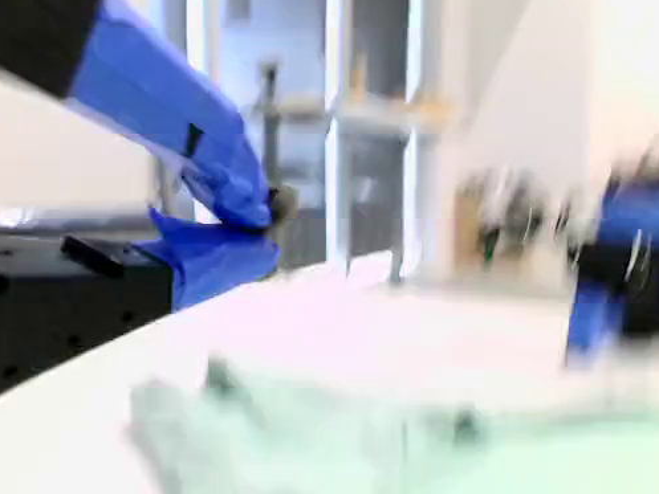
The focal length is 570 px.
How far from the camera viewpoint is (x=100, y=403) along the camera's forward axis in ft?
0.914

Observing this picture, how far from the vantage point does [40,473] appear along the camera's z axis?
0.723 ft

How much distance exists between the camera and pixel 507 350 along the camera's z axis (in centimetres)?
35.4

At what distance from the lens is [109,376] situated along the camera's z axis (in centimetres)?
30.9

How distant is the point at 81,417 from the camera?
0.865 feet
